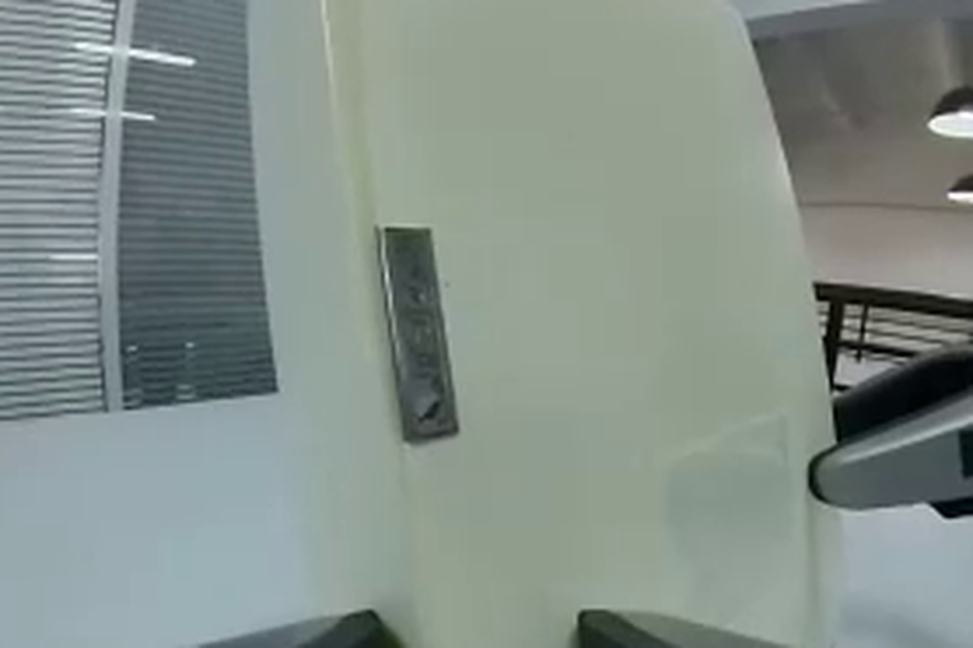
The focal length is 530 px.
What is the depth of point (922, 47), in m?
2.650
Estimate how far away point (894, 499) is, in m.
0.175
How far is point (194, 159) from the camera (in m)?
0.938
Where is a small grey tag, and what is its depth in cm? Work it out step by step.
Pixel: (414, 338)
Opposite edges: (403, 230), (431, 438)
Size in pixels = sqrt((431 - 403)**2 + (438 - 230)**2) = 210 px
Real size ~ 4.0 cm
Distance from the camera = focal length * real size / size in pixels = 530 * 4.0 / 210 = 10.1 cm
